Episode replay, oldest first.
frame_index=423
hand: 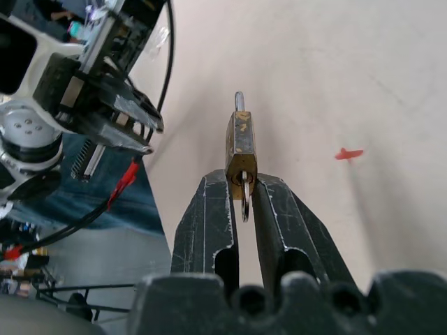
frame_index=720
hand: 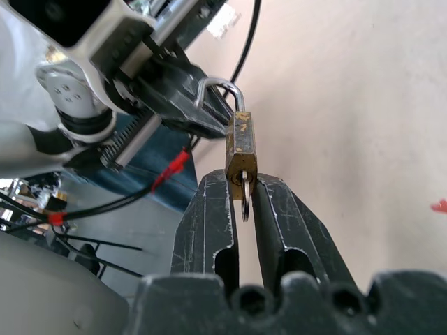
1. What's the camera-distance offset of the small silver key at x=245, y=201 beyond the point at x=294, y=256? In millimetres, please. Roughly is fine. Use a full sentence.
In this image, the small silver key at x=245, y=201 is behind the point at x=294, y=256 by roughly 20 mm.
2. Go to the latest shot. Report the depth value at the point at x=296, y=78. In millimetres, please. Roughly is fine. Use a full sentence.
In camera coordinates, the point at x=296, y=78 has a depth of 282 mm.
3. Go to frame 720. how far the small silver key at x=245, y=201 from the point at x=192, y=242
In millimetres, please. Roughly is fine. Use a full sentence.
As the crow flies, the small silver key at x=245, y=201 to the point at x=192, y=242 is 25 mm.
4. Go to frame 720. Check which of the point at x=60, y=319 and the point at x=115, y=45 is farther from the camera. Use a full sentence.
Between the point at x=60, y=319 and the point at x=115, y=45, the greater distance from the camera belongs to the point at x=60, y=319.
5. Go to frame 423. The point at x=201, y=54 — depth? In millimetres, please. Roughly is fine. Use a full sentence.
The estimated depth of the point at x=201, y=54 from the camera is 368 mm.
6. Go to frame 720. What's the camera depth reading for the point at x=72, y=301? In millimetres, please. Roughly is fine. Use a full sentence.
The point at x=72, y=301 sits 222 mm from the camera.
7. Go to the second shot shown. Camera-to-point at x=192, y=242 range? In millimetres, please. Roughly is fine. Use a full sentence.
The depth at the point at x=192, y=242 is 62 mm.
